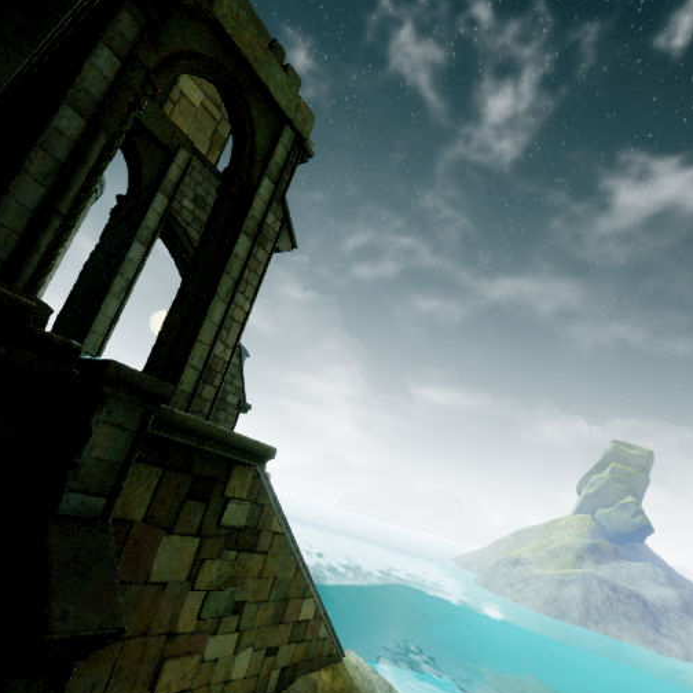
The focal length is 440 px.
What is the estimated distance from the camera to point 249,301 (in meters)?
9.61

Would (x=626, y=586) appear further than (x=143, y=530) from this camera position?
Yes

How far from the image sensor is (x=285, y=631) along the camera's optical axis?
7603 millimetres

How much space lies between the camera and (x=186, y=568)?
19.3ft

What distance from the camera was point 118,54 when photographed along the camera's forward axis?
23.6 feet

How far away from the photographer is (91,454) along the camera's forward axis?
4.26m

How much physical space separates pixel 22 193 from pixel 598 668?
4163cm

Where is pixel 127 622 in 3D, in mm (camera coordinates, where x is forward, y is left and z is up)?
(5231, 2628, -3335)

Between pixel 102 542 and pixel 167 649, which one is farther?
pixel 167 649

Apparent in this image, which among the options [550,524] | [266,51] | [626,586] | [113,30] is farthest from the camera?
[550,524]

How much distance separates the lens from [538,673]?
1206 inches

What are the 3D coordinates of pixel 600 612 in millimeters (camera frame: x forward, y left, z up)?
(36144, -22231, -23392)

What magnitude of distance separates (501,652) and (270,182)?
3884cm

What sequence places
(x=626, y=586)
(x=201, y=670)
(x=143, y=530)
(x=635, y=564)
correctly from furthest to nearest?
(x=635, y=564)
(x=626, y=586)
(x=201, y=670)
(x=143, y=530)

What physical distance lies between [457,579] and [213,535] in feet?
214

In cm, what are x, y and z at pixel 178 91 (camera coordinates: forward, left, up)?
(1254, 450, 681)

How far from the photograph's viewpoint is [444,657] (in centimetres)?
3221

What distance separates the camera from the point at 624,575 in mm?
42906

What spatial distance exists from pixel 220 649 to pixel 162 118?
1227 centimetres

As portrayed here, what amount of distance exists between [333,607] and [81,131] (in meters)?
48.1

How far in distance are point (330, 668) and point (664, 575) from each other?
50751mm

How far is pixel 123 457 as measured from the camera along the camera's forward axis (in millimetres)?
4511

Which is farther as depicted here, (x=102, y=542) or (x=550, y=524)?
(x=550, y=524)
